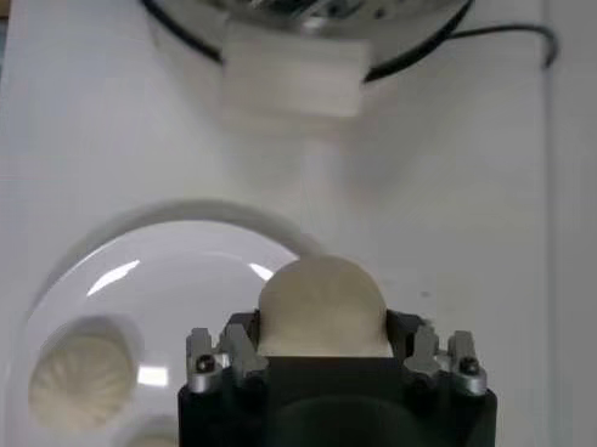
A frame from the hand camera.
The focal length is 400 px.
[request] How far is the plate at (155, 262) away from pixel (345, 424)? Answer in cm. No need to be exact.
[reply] 30
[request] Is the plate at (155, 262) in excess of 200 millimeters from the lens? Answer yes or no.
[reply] Yes.
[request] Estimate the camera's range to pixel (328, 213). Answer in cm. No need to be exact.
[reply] 43
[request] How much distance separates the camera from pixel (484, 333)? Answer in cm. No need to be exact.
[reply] 43
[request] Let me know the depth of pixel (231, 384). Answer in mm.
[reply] 149
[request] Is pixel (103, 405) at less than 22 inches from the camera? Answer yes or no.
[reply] Yes.
